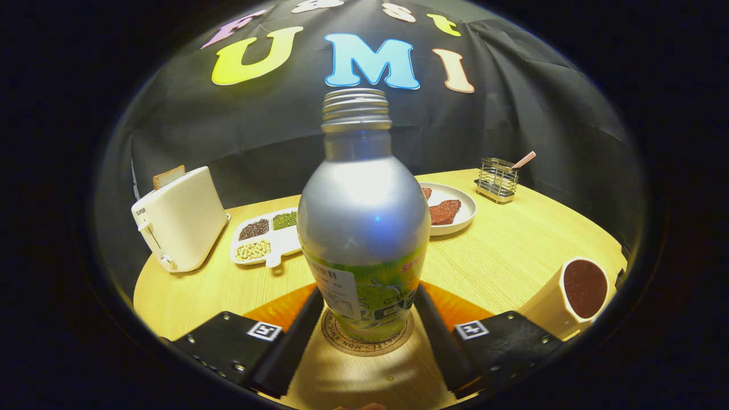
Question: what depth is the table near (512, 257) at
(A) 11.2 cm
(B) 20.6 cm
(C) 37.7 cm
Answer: (B)

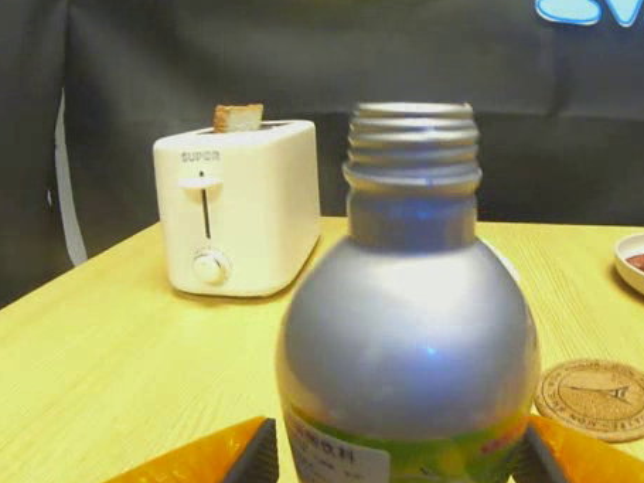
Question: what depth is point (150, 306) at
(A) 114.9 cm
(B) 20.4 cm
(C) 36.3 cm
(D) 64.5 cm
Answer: (C)

